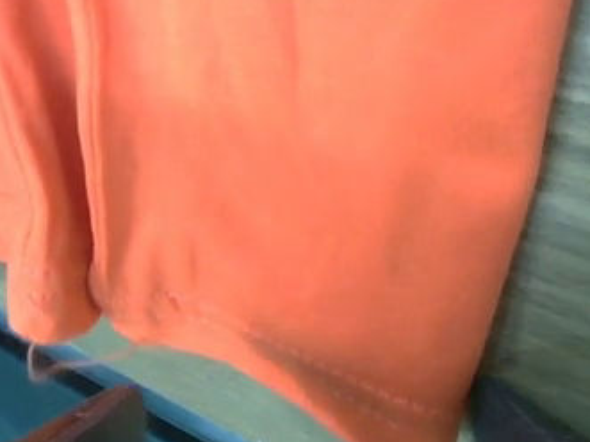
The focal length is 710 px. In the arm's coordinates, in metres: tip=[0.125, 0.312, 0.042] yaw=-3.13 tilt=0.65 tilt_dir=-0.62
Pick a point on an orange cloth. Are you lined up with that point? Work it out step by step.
Orange cloth: at (234, 111)
Where the gripper would land if lowered vertically: (333, 373)
Error right in the picture ≈ -0.025 m
Error up in the picture ≈ 0.054 m
Picture right, in the arm's axes = (cos(yaw), sin(yaw)) = (cos(-3.13), sin(-3.13)) = (-1.000, -0.012)
Picture up, in the arm's axes = (-sin(yaw), cos(yaw)) = (0.012, -1.000)
Move = error right × picture right + error up × picture up = -0.025 × (-1.000, -0.012) + 0.054 × (0.012, -1.000) = (0.026, -0.054) m
Goal = tip + move = (0.125, 0.312) + (0.026, -0.054) = (0.151, 0.258) m
Distance to move = √(0.026² + (-0.054)²) = 0.060 m
Lined up (within 0.02 m)? 0.060 ≥ 0.02, so no
